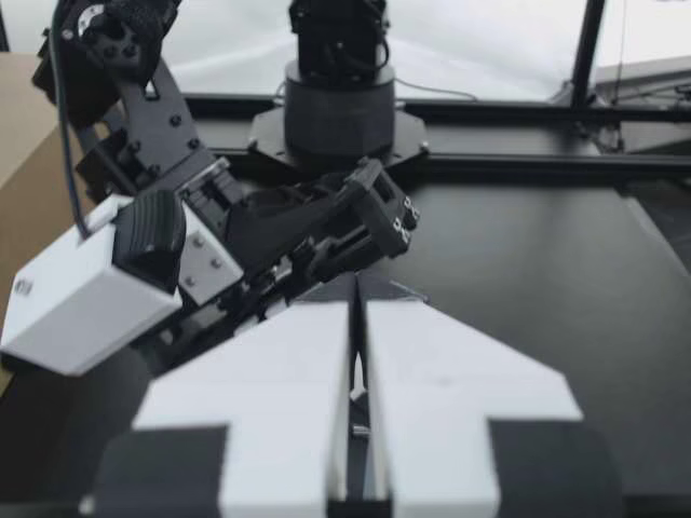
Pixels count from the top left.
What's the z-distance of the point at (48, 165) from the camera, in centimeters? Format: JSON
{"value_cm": 52.6}
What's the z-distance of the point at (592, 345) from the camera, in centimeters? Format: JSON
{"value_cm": 52.5}
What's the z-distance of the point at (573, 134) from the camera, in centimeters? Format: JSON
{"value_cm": 86.2}
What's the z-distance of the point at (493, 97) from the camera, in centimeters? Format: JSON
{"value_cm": 93.7}
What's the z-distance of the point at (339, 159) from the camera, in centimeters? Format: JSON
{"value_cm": 73.4}
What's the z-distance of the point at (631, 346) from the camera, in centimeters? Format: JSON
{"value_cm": 52.6}
